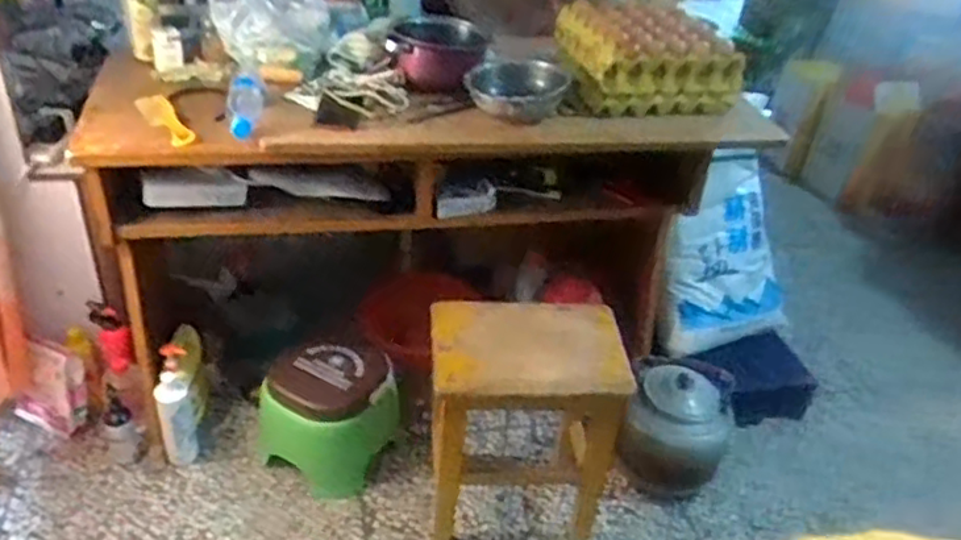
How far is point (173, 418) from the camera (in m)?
1.651
